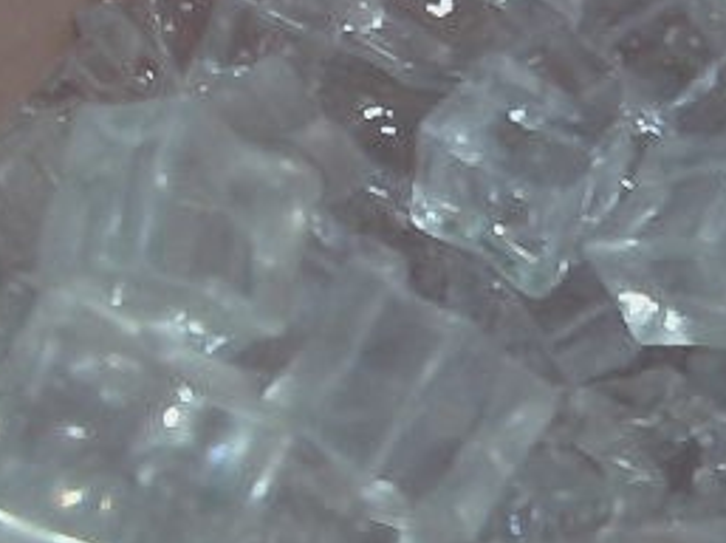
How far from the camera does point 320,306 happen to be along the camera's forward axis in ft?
0.523

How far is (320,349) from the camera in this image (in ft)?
0.505

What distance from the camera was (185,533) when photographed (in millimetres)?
137

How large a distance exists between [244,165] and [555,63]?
63 mm

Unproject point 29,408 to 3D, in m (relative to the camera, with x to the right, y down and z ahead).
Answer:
(-0.035, 0.014, 0.140)

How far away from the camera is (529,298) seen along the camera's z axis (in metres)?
0.181

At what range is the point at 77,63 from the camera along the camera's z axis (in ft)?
0.681

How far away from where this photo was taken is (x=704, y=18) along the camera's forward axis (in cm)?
19.8

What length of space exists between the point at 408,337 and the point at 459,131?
0.042 meters

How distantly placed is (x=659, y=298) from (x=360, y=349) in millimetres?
45

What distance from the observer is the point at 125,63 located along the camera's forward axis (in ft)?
0.681

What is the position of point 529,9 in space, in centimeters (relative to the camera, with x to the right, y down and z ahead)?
(2.6, -4.1, 20.5)

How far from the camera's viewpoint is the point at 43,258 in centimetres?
15.6

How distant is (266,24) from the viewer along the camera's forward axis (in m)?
0.206

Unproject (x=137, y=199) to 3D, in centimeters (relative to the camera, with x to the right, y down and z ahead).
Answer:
(-2.7, -0.9, 15.9)
